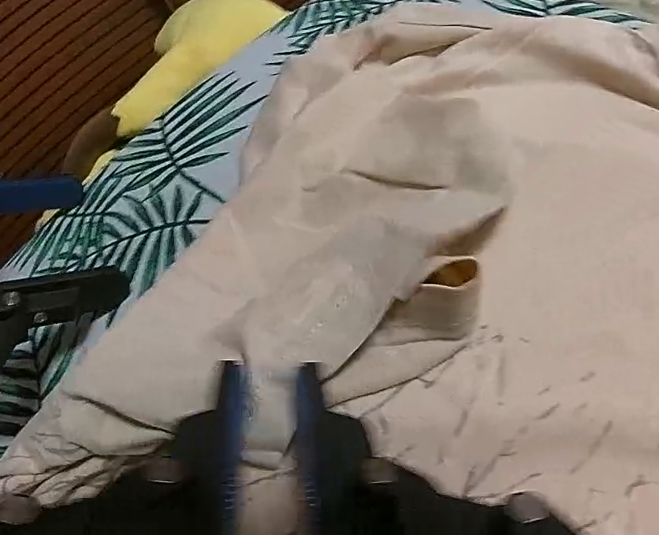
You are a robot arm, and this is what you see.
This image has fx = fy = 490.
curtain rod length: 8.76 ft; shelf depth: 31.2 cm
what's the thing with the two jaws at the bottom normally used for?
it's used for gripping and picking things up.

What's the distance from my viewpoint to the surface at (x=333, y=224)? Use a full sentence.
The distance between the lens and the surface at (x=333, y=224) is 16.9 centimetres.

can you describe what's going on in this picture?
a rumpled piece of pale beige fabric is spread over a white cover with dark green leaves on it. dark gripper jaws with blue parts reach in from the bottom, and more dark and blue parts poke in from the left. something yellow and brown sits in the top left corner, next to a brown ridged surface.

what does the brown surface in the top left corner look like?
it has dark parallel lines or grooves running across it.

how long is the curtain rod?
8.76 ft

